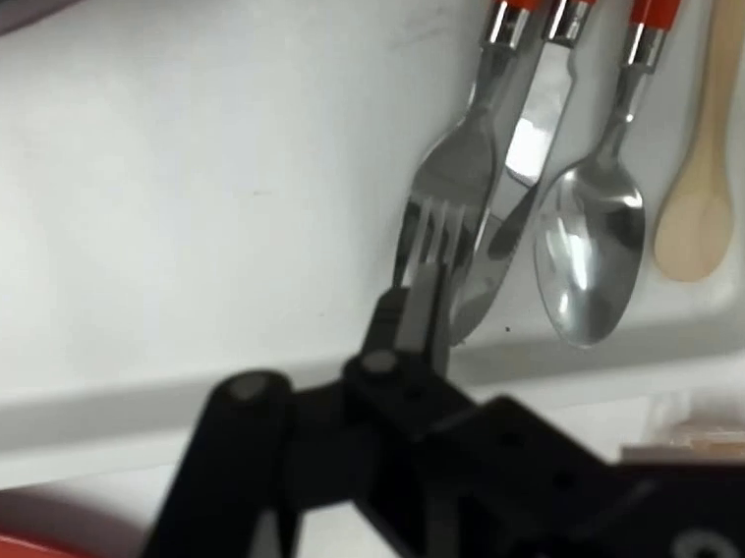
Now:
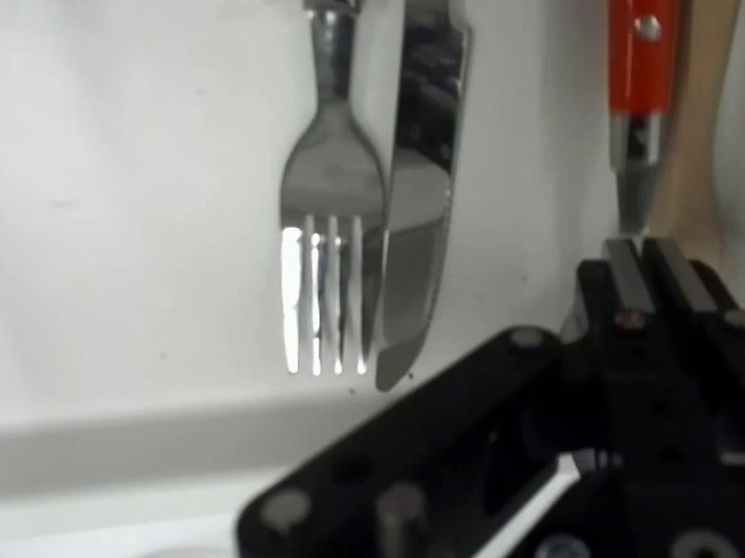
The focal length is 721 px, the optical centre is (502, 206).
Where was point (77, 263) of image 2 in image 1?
[262, 235]
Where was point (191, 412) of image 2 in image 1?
[335, 357]
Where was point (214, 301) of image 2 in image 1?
[360, 265]
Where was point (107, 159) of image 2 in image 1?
[294, 154]
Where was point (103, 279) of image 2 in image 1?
[280, 247]
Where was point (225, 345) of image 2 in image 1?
[365, 301]
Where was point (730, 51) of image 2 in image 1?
[744, 69]
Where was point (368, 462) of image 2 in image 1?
on the gripper
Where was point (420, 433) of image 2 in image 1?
on the gripper
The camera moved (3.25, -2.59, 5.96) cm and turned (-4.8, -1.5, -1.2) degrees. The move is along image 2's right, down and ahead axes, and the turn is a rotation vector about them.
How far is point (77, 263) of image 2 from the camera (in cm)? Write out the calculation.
Same point in image 1: (262, 235)
Lens distortion: small
Without the rotation = (262, 235) rotated by (4.8, 1.5, 1.2) degrees = (283, 170)
Disparity in x = 283 − 77 = 206 px
Pixels from centre = 283 − 502 = -219 px
Depth = (focal length × move right − pixels from centre × move ahead) ÷ disparity = (721 × 3.25 − (-219) × 5.96) ÷ 206 = (2343.25 − (-1305.24)) ÷ 206 = 3648.49 ÷ 206 = 17.7 cm
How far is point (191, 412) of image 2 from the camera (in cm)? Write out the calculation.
Same point in image 1: (335, 357)
Lens distortion: small
Without the rotation = (335, 357) rotated by (4.8, 1.5, 1.2) degrees = (354, 291)
Disparity in x = 354 − 191 = 163 px
Pixels from centre = 354 − 502 = -148 px
Depth = (focal length × move right − pixels from centre × move ahead) ÷ disparity = (721 × 3.25 − (-148) × 5.96) ÷ 163 = (2343.25 − (-882.08)) ÷ 163 = 3225.33 ÷ 163 = 19.8 cm
